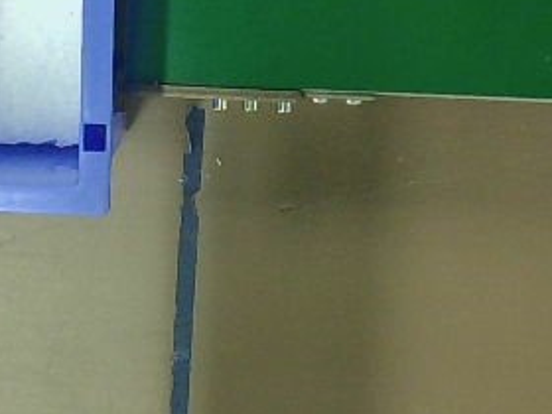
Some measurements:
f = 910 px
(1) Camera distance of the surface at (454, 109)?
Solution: Somewhere near 491 mm.
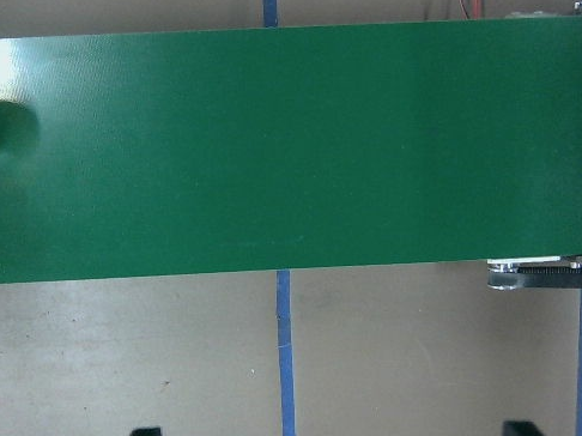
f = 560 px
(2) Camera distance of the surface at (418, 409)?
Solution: Somewhere near 440 mm.
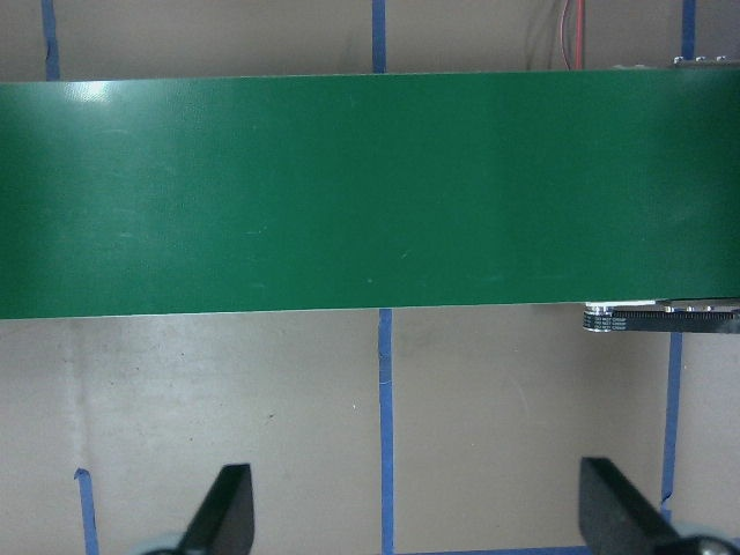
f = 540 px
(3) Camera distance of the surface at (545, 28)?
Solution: Somewhere near 402 mm.
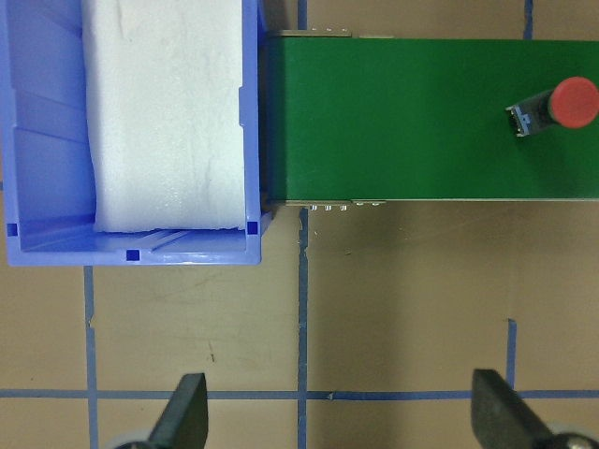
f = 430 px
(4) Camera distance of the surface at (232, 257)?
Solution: Somewhere near 343 mm.
